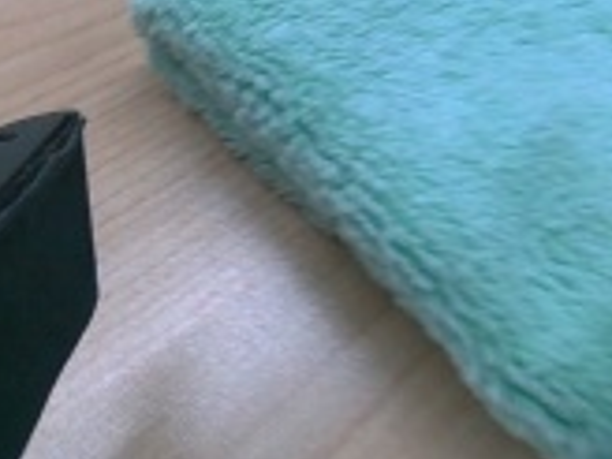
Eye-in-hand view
- How much is the distance from the spot at pixel column 501, row 83 to the spot at pixel column 281, row 207? Give it in cm. Roughly is fine. Don't use digits.
- five centimetres
- How far are the spot at pixel column 472, row 233 and the spot at pixel column 333, row 244 from each other? Give it in cm. Roughly is fine. Don't use digits.
- three centimetres
- distance camera the spot at pixel column 501, row 83
Give it in cm. Roughly is fine. Don't use digits.
- fifteen centimetres
- How far is it from the spot at pixel column 513, row 393 over to the spot at pixel column 136, row 404? Give it in cm. Roughly is fine. Don't use digits.
- six centimetres
- From the camera, how far is the spot at pixel column 513, row 393? Give it in cm. Roughly is fine. Don't use digits.
- twelve centimetres
- How far away from the viewer does the spot at pixel column 333, row 244 sit? Give it in cm. Roughly is fine. Don't use digits.
- fifteen centimetres
- Quick one: depth of the spot at pixel column 472, row 233? Give it in cm. Roughly is fine. Don't use digits.
- thirteen centimetres
